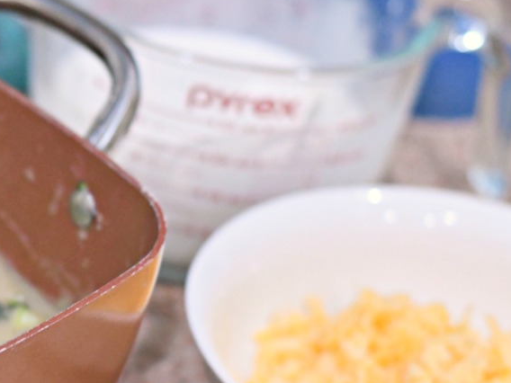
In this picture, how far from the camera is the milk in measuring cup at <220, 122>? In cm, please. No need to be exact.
~62 cm

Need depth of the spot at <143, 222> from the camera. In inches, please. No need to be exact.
~20 in

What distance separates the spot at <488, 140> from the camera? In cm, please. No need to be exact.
~70 cm

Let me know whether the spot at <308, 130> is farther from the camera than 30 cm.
yes

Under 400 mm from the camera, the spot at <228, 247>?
no

